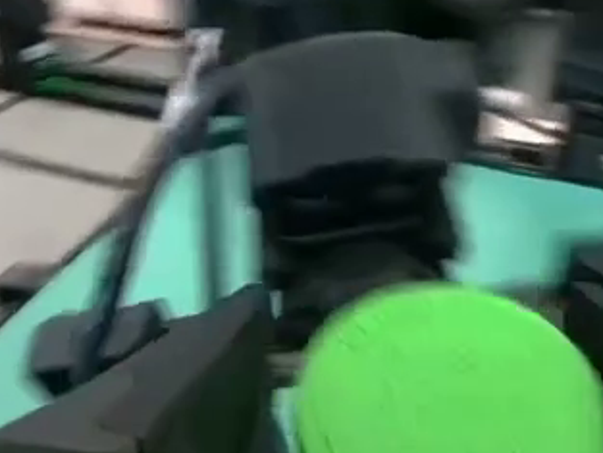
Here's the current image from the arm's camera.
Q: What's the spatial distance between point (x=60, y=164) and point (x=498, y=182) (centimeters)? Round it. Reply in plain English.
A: The distance of point (x=60, y=164) from point (x=498, y=182) is about 198 centimetres.
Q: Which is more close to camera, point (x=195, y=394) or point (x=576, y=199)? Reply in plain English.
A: Of point (x=195, y=394) and point (x=576, y=199), nearest the camera position is point (x=195, y=394).
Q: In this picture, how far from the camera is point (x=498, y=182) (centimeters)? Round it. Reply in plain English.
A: The depth at point (x=498, y=182) is 56 centimetres.
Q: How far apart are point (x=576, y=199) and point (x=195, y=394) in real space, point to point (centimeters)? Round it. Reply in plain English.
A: A straight line from point (x=576, y=199) to point (x=195, y=394) would be 55 centimetres long.
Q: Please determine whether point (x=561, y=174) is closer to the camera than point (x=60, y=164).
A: Yes.
